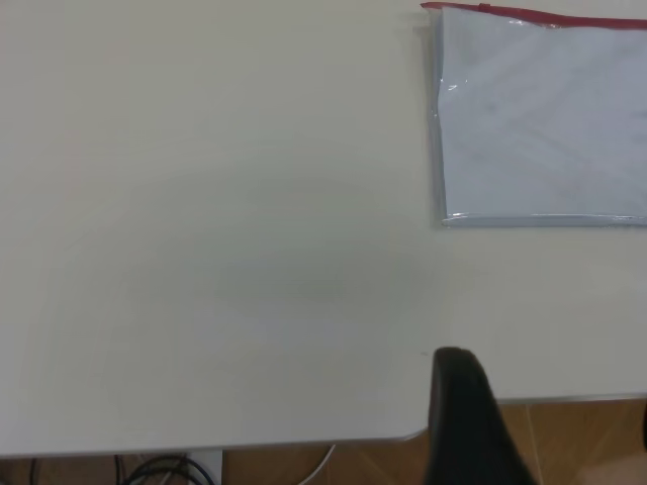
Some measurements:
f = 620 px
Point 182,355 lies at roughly 47.2 cm from the camera.
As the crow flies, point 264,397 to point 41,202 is 25.0 cm.
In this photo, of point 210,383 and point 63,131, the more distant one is point 63,131.
